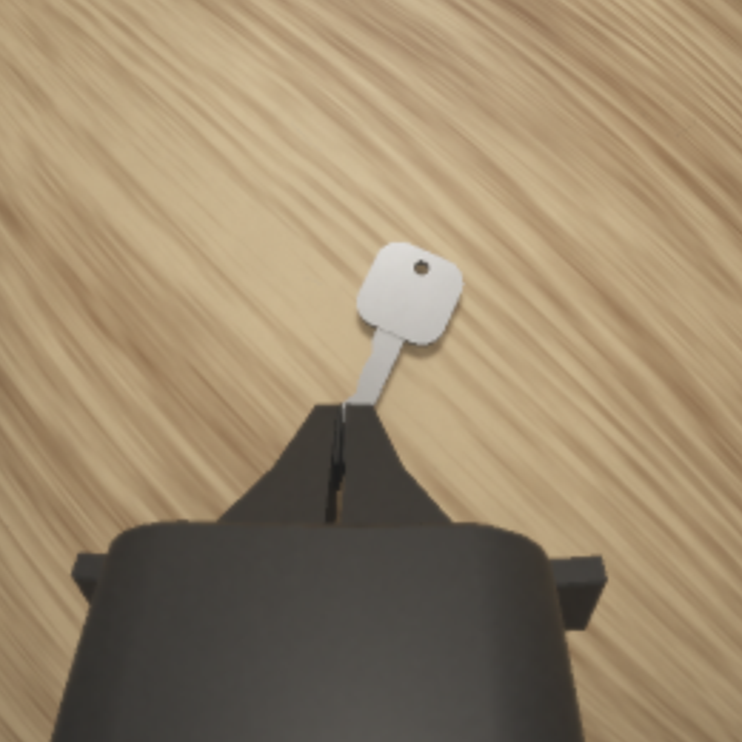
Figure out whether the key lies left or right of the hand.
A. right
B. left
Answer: A
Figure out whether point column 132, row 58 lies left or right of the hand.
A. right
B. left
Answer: B
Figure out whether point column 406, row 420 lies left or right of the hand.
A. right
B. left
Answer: A
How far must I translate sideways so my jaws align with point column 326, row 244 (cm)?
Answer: left by 0.6 cm
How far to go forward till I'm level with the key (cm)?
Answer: 2.4 cm
